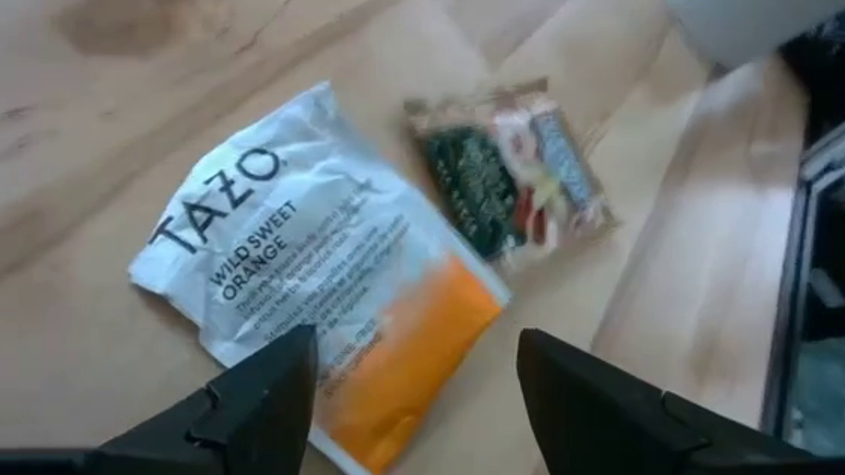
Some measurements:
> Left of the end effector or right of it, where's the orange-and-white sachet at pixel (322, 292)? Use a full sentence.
With respect to the fingers, the orange-and-white sachet at pixel (322, 292) is located on the left.
